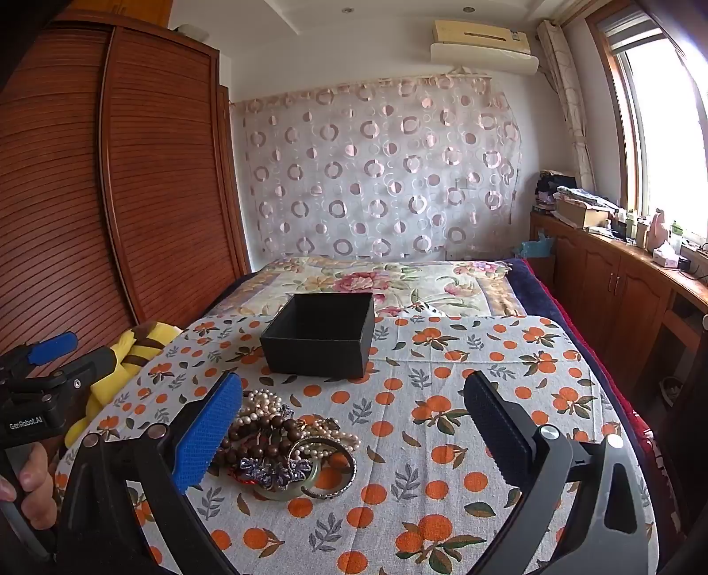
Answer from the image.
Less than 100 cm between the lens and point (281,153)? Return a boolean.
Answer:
false
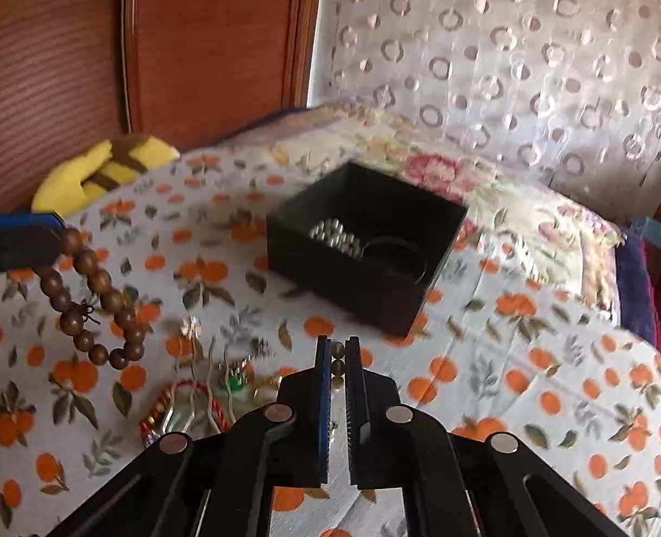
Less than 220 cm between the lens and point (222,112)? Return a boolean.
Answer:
true
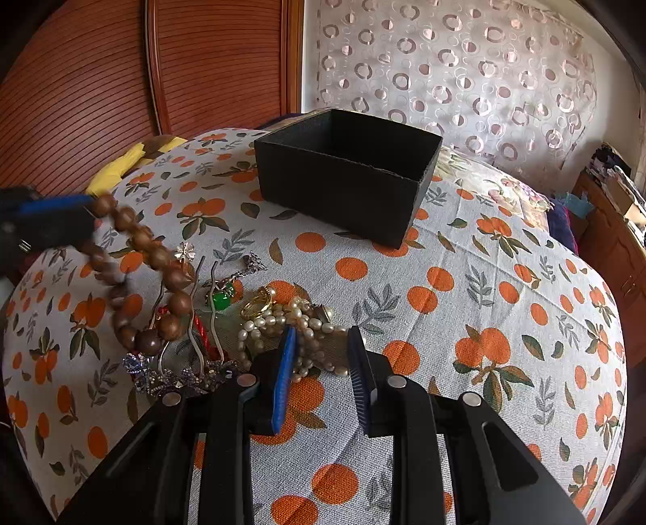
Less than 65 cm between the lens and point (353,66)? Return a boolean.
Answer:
false
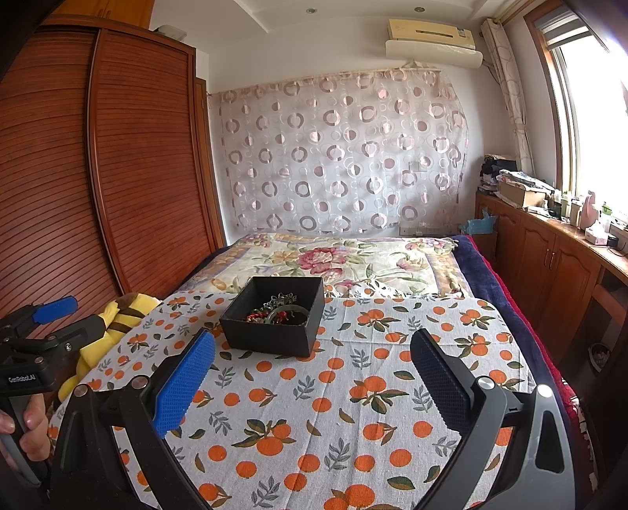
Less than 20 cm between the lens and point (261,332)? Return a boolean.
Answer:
false
